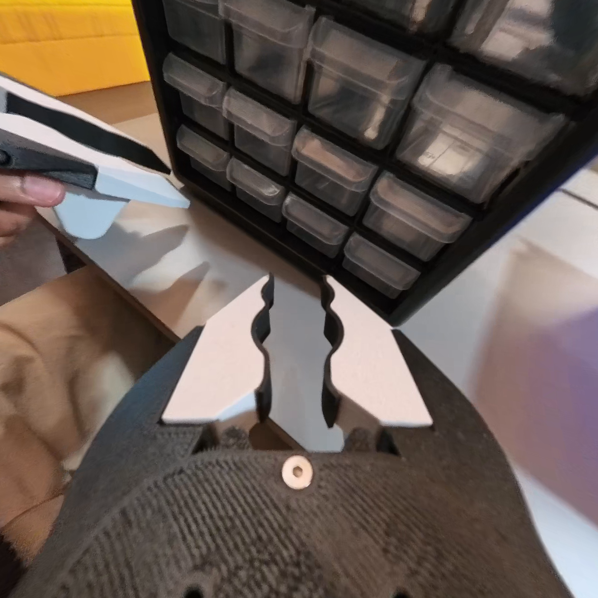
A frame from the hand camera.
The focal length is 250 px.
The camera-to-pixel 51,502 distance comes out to seventeen centimetres.
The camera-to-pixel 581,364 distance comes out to twenty-three centimetres.
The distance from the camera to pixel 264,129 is sixteen centimetres.
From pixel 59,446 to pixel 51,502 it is five centimetres.
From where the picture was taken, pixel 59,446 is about twenty centimetres away.
